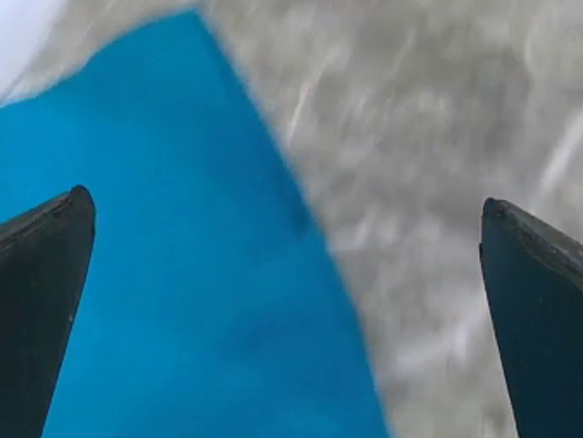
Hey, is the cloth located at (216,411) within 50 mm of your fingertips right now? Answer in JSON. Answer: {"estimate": false}
